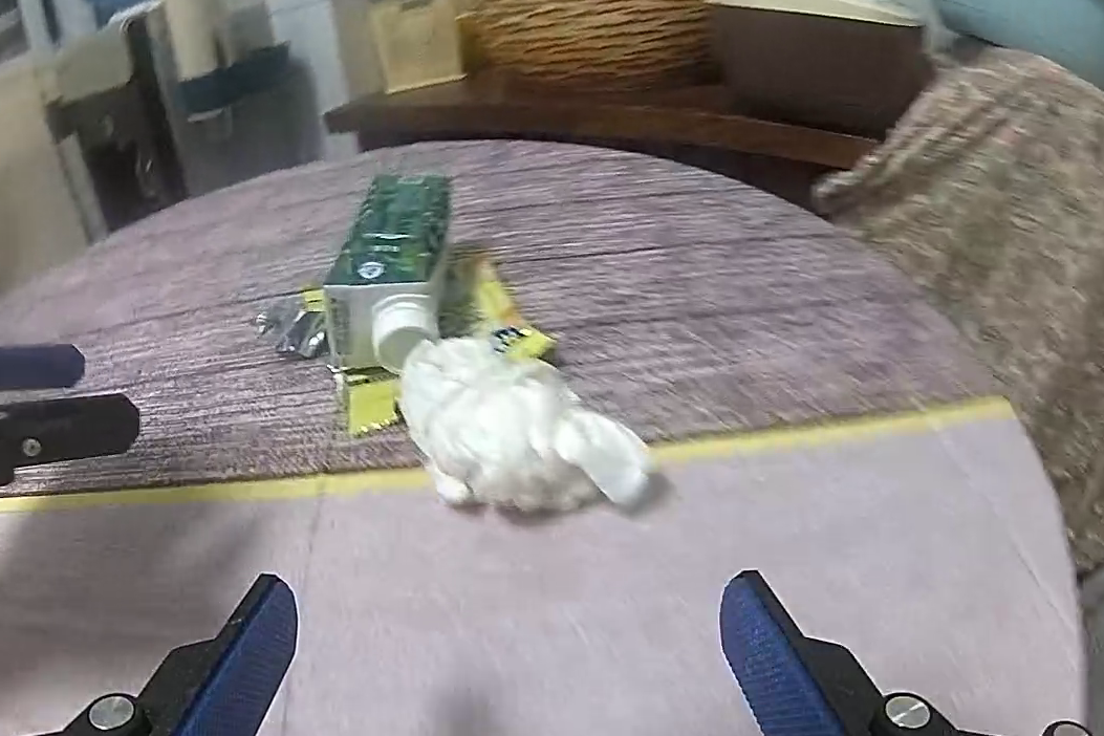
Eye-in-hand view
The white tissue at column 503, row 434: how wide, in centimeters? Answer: 5.0
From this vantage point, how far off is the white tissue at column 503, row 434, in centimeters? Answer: 20.4
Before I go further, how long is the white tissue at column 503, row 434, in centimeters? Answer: 8.3
